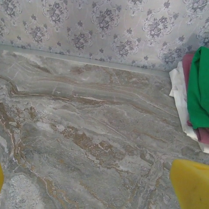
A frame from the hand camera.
- end effector to the white t-shirt at [182, 104] axial: 9.6 inches.
- the green t-shirt at [206, 87] distance (gripper tips): 12.7 inches.
- gripper advance to level with the maroon t-shirt at [206, 136]: 6.5 inches.
